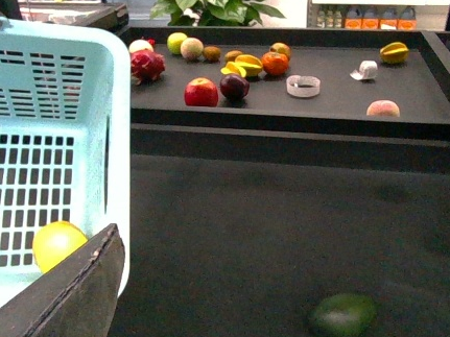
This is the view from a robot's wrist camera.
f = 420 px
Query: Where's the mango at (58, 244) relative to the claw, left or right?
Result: Left
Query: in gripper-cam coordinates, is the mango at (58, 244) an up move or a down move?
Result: Down
